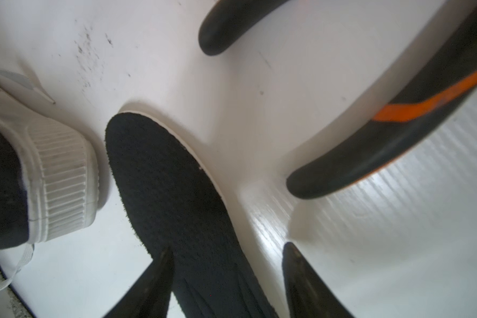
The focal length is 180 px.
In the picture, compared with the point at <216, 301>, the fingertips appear higher.
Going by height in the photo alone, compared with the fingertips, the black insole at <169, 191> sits higher.
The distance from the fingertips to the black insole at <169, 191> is 2 in.
